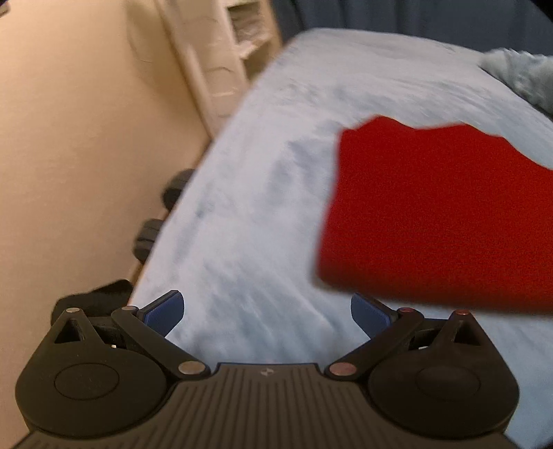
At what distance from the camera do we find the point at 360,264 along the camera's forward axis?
22.4cm

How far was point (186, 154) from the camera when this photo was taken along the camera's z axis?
3.289ft

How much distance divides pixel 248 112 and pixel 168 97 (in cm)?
54.9

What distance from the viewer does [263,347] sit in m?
0.211

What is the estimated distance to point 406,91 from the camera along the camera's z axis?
0.476 meters

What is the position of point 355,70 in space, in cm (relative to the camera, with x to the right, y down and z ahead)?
(23.6, -44.2, 58.5)

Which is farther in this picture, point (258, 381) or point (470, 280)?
point (470, 280)

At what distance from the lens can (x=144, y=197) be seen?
0.811 meters

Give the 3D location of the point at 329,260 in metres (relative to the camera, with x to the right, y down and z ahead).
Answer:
(0.056, 0.029, 0.236)

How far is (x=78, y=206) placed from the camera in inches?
22.08

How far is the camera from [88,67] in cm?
47.8

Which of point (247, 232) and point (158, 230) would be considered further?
point (158, 230)

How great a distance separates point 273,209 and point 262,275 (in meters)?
0.092

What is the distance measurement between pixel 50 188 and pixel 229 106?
0.782m

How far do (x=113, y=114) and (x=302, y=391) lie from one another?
2.770ft

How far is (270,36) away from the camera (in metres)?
1.045

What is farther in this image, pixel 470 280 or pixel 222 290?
pixel 222 290

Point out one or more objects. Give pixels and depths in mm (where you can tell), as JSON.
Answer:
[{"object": "red knitted garment", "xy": [439, 214]}, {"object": "cream wall", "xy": [76, 155], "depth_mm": 529}, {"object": "pale blue fleece blanket", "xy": [263, 207], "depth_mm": 321}]
